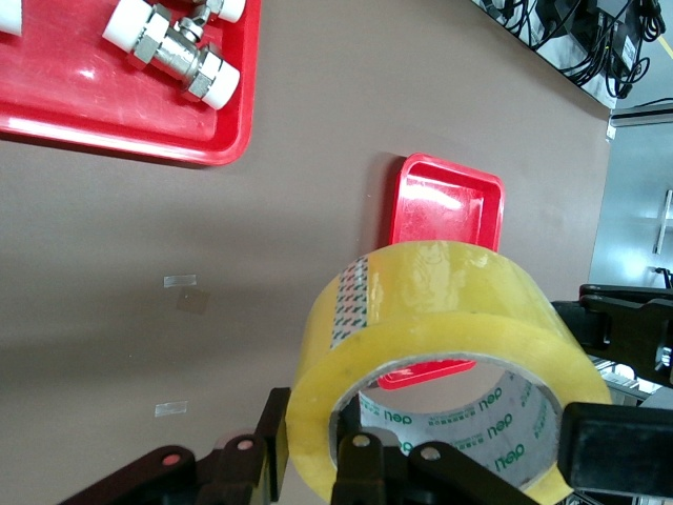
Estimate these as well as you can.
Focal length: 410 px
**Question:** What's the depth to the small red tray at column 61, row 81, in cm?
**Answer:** ~31.8 centimetres

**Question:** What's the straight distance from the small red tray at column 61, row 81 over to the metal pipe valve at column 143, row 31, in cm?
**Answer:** ~7.6 centimetres

